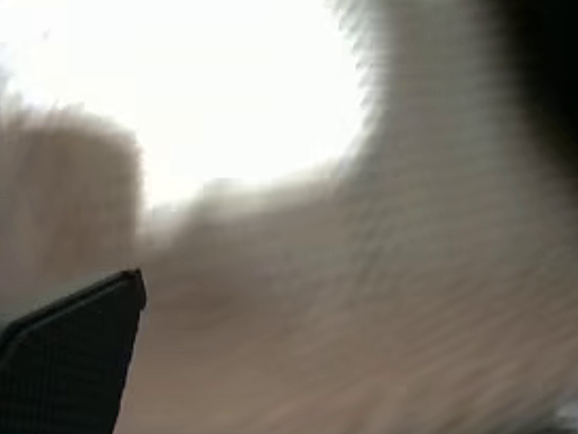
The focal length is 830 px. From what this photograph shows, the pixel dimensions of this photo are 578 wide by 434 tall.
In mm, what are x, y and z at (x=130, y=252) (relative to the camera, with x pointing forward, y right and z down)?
(191, -35, 8)

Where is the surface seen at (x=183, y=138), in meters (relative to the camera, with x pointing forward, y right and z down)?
(0.198, -0.024, -0.018)

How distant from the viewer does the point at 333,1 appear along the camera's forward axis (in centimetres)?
21.2

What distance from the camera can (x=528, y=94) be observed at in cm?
23.4

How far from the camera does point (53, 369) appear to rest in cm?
9.1

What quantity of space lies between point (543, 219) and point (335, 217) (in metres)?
0.066

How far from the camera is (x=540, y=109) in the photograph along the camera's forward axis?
0.236 meters

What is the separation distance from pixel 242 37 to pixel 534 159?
9.1cm

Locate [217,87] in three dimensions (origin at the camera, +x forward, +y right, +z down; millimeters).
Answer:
(202, -16, -31)

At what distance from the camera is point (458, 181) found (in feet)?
0.735

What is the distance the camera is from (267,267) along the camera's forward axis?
0.669 ft

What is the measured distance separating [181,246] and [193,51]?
46 mm

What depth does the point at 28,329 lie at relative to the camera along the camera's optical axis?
8.7cm

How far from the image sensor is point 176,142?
198 millimetres

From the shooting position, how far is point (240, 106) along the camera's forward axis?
0.668 ft
